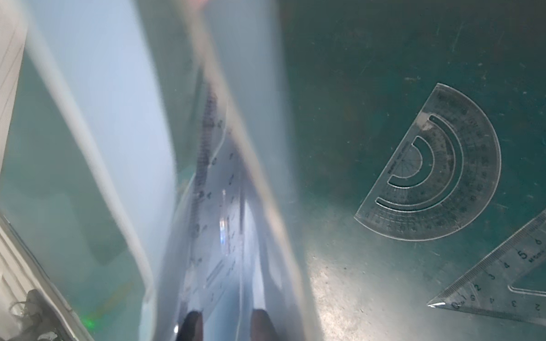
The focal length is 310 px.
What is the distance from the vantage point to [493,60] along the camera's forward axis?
205mm

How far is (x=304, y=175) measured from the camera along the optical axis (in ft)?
0.831

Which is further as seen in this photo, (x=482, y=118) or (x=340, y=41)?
(x=340, y=41)

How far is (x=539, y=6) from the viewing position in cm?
19.6

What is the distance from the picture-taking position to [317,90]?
24.6 centimetres

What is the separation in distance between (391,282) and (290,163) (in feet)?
0.341

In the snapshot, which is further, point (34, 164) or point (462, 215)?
point (34, 164)

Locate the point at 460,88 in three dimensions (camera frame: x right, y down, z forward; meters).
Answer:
(0.113, -0.048, 0.212)

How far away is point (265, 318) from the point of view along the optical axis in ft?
0.299

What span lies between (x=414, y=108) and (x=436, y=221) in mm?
69

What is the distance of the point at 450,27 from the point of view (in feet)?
0.695

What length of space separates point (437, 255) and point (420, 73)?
0.110 meters

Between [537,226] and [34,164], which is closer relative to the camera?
[537,226]

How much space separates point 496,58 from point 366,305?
169mm

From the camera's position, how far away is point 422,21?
217 millimetres

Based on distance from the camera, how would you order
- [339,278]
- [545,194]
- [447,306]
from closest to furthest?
[545,194] < [447,306] < [339,278]

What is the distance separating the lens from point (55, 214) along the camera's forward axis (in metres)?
0.406

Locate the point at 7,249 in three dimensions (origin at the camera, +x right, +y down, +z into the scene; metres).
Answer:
(-0.457, 0.128, 0.469)

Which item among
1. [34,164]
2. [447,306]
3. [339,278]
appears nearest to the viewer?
[447,306]

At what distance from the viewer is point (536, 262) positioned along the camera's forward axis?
0.203 meters

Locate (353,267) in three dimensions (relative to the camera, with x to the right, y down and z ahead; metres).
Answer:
(0.056, 0.065, 0.243)

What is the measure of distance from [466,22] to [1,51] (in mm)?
589

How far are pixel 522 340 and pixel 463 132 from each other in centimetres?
11.6
